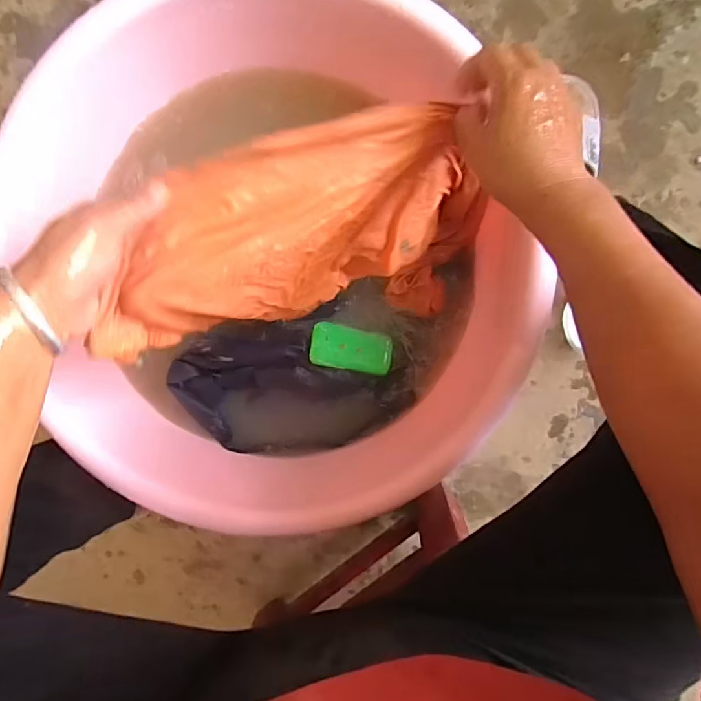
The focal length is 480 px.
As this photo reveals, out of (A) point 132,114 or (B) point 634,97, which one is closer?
(A) point 132,114

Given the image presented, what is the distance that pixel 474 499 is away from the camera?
2.336 ft

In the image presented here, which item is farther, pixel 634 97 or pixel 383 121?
pixel 634 97

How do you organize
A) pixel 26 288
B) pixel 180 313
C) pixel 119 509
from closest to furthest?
1. pixel 26 288
2. pixel 180 313
3. pixel 119 509

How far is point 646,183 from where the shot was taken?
25.34 inches

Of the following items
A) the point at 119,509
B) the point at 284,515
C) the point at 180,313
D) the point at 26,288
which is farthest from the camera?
the point at 119,509

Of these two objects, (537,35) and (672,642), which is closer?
(672,642)

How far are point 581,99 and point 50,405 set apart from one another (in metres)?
0.708

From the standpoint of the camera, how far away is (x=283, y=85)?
0.591 meters

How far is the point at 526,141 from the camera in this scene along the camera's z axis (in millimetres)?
320

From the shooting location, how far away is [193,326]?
428 millimetres

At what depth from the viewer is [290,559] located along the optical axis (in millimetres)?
733

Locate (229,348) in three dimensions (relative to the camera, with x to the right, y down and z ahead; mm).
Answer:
(-148, -3, 591)

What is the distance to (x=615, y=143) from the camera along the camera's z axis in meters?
0.650

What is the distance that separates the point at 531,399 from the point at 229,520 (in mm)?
443

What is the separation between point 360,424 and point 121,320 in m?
0.330

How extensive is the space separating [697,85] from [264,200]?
0.628 m

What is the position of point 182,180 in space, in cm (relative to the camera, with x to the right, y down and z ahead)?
(-11.8, -12.0, 34.0)

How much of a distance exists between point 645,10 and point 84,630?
3.028ft

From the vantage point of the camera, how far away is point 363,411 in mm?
602

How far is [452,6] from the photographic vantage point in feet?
2.109

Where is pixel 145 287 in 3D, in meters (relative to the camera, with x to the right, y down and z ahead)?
(-0.143, -0.044, 0.338)

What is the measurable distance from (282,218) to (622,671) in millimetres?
393
